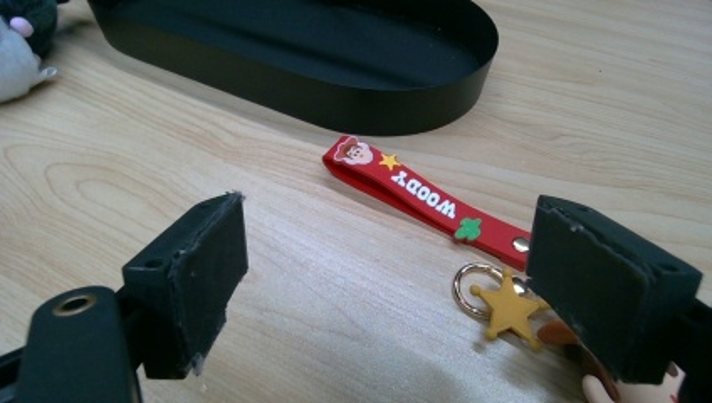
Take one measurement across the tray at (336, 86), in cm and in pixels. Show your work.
Real span ≈ 20.3 cm
Opposite edges: (160, 68), (489, 68)
Span in pixels = 489 − 160 = 329 px
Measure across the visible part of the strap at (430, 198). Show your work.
Real span ≈ 1.7 cm
Opposite edges: (420, 219), (437, 186)
Span in pixels = √((437 − 420)² + (219 − 186)²) = 37 px
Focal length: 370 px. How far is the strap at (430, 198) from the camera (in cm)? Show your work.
Distance = focal length × real span / span in pixels = 370 × 1.7 / 37 = 17.0 cm
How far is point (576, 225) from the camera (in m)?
0.077
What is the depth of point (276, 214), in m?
0.164
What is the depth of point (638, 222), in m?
0.171
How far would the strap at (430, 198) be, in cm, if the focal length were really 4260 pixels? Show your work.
Distance = focal length × real span / span in pixels = 4260 × 1.7 / 37 = 195.7 cm
